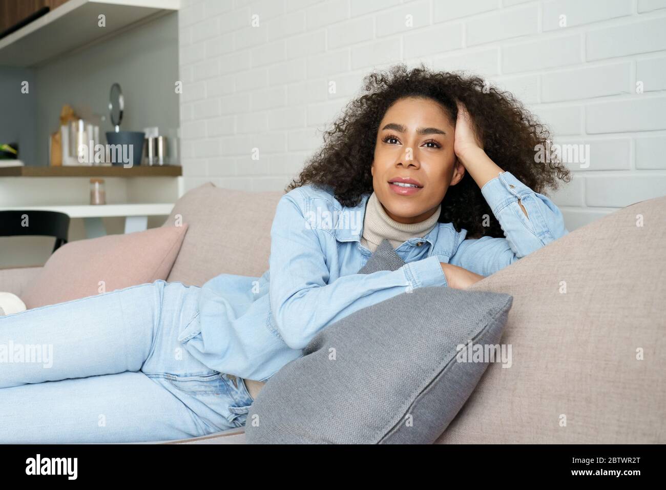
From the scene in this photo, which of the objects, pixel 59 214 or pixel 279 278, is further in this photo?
pixel 59 214

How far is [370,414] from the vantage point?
991 millimetres

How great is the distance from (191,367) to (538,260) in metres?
0.78

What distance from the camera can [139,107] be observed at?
4172mm

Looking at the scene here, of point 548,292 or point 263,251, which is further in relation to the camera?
point 263,251

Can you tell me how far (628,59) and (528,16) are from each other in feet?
1.16

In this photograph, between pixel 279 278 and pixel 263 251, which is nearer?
pixel 279 278

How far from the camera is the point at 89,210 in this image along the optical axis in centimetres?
336

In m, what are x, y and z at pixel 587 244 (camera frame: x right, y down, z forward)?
(0.40, 0.00, 1.08)

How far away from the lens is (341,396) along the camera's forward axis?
101cm

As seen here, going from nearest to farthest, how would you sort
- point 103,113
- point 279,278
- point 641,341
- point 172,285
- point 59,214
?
point 641,341, point 279,278, point 172,285, point 59,214, point 103,113

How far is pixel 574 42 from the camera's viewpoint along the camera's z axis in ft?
6.12

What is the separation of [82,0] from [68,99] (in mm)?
1860

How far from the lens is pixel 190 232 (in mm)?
2338

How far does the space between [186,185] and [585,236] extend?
9.48 feet

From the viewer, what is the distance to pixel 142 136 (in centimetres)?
378

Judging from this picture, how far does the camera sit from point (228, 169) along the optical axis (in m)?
3.38

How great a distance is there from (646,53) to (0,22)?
4391 mm

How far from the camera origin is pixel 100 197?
3.63 m

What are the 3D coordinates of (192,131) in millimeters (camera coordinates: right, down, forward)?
(-732, -593, 3631)

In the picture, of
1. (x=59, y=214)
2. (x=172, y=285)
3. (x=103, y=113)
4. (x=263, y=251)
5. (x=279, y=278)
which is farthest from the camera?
(x=103, y=113)

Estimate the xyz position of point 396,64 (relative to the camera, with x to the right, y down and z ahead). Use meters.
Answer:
(0.22, -0.64, 2.44)

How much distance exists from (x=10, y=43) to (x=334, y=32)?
3053 mm
